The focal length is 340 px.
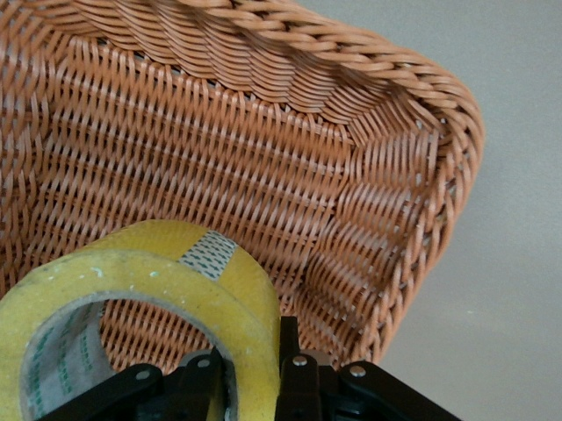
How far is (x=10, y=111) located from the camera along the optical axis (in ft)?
0.571

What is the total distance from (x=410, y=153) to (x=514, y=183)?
93 millimetres

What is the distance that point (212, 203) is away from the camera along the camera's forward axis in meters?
0.200

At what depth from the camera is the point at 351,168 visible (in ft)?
0.625

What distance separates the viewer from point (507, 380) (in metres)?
0.236

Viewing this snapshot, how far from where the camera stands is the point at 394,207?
16.3 cm

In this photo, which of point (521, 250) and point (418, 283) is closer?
point (418, 283)

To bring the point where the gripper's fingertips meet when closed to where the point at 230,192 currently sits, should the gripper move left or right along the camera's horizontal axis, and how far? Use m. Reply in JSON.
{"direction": "left", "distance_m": 0.020}

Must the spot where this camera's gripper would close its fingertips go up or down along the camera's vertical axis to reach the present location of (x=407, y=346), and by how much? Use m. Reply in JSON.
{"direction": "down", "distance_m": 0.032}

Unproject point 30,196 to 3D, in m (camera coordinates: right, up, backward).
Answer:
(-0.149, 0.009, -0.199)

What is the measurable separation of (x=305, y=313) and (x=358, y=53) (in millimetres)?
142

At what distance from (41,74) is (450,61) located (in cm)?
22.0

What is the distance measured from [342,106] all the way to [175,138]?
93 mm

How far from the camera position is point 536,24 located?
18.2 cm

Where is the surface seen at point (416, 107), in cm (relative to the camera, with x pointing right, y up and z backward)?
(5.5, 4.3, -14.0)

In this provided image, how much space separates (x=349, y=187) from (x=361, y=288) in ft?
0.189

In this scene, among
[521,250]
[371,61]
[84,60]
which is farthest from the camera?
[521,250]

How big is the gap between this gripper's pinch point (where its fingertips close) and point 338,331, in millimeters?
41

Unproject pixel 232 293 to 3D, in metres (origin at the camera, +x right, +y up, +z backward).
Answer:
(-0.017, -0.027, -0.111)

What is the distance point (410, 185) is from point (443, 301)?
106 millimetres

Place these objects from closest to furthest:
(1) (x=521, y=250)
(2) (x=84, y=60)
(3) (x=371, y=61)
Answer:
1. (3) (x=371, y=61)
2. (2) (x=84, y=60)
3. (1) (x=521, y=250)

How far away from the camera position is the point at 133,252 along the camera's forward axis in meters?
0.106

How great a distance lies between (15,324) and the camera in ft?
0.355

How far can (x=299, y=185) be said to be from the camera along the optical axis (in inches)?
7.70

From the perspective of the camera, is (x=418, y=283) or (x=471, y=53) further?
(x=471, y=53)

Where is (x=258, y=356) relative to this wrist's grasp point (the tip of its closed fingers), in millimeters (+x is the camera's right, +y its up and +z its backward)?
(3, 11, 50)

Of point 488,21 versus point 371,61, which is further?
point 488,21
